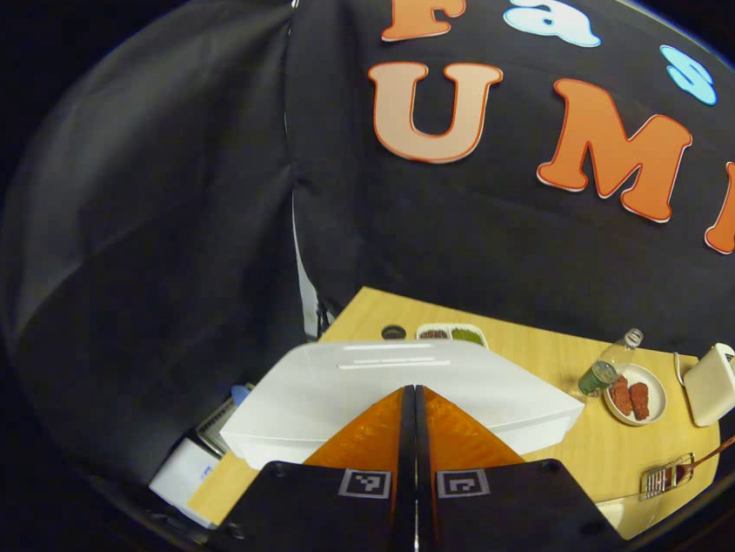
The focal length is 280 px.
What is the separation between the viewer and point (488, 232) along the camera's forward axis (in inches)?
23.97

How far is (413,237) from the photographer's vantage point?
0.75 metres

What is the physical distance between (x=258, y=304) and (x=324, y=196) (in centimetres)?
46.3

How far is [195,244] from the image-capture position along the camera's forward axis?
60.8 centimetres

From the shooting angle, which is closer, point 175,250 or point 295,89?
point 175,250

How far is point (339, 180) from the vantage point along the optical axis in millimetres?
816

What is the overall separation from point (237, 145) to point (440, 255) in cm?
66.3

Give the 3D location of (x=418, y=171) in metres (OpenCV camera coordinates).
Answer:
(0.120, -0.298, 0.639)

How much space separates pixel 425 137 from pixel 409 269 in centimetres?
43.1

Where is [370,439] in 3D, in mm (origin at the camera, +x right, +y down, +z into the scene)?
(-1, 69, 87)

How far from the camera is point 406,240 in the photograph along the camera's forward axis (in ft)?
2.54

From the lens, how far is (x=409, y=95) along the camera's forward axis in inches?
21.08

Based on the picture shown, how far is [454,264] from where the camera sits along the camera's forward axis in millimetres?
716

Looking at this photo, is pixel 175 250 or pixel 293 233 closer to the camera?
pixel 175 250

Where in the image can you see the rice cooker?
(354, 387)

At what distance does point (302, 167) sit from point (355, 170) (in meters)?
0.19

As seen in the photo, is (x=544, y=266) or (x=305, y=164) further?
(x=305, y=164)

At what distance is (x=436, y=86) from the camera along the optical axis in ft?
1.59
